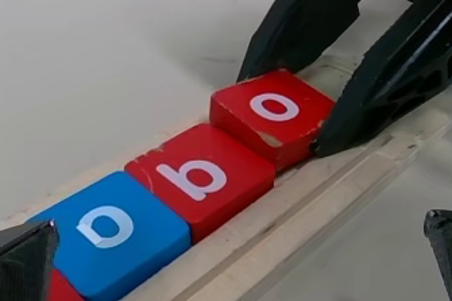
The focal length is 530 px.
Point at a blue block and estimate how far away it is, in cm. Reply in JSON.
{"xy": [120, 236], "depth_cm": 13.1}
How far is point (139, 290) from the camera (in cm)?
12.4
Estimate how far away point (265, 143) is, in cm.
14.7
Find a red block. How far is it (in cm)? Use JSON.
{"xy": [201, 173], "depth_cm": 14.6}
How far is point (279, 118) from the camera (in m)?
0.154
